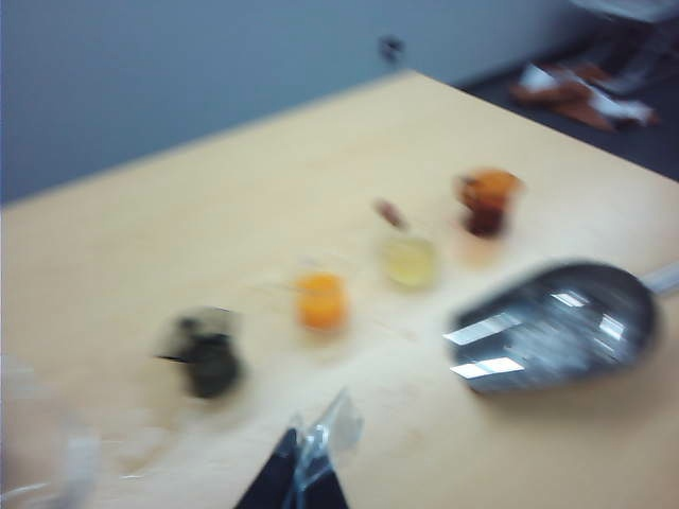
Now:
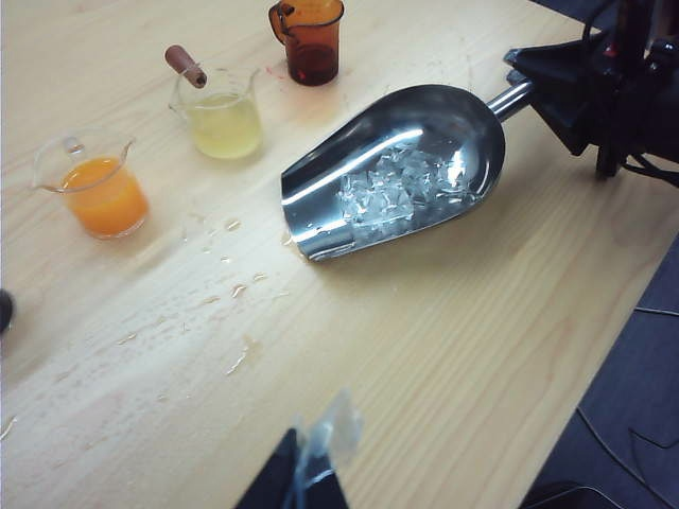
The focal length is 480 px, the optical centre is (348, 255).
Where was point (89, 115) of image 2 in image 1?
[312, 238]
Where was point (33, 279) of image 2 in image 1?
[260, 350]
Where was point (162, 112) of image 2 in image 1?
[365, 243]
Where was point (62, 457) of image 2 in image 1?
hidden
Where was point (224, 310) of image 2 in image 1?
[396, 404]
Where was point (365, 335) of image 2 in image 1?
[516, 454]
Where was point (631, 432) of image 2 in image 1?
out of view
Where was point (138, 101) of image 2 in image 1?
[348, 233]
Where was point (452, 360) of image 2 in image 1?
[597, 495]
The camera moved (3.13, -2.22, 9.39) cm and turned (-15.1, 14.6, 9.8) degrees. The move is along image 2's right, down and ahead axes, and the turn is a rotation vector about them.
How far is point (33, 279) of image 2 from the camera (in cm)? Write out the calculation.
Same point in image 1: (260, 350)
Lens distortion: small
Without the rotation = (260, 350) rotated by (15.1, -14.6, -9.8) degrees = (136, 250)
Parallax in x = 136 − 33 = 103 px
Pixels from centre = 136 − 348 = -212 px
Depth = (focal length × move right − pixels from centre × move ahead) / parallax = (480 × 3.13 − (-212) × 9.39) / 103 = (1502.4 − (-1990.68)) / 103 = 3493.08 / 103 = 33.9 cm
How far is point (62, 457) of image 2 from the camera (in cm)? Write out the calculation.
Same point in image 1: hidden, so can't triangulate
Estimated depth ≈ 28.0 cm
